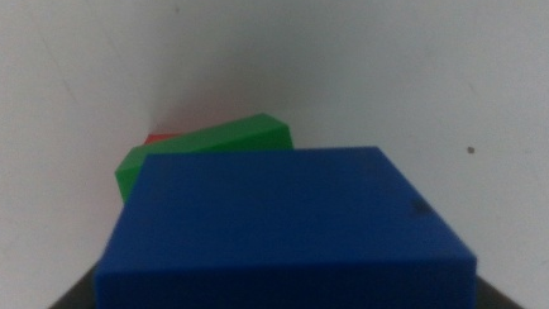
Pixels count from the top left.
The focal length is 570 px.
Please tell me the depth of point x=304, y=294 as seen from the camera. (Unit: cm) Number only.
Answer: 8.8
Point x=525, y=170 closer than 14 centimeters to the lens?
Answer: no
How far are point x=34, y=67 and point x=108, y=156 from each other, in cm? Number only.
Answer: 4.9
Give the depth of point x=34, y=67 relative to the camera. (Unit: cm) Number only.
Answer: 24.1
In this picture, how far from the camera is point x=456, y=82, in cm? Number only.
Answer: 27.3
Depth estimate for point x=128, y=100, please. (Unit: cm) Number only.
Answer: 24.9
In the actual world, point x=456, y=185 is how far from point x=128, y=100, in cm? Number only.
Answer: 15.9
